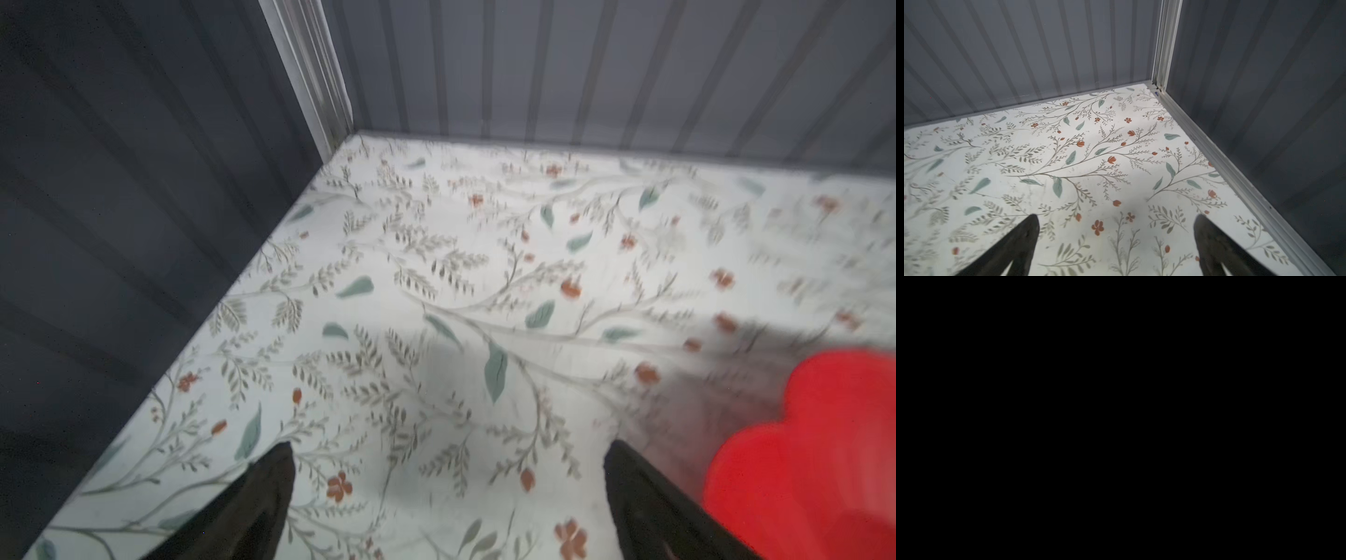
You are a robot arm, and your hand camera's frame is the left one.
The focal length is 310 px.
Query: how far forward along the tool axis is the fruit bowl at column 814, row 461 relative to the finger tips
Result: About 3.2 centimeters.
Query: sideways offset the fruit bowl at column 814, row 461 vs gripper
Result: 17.3 centimeters right.
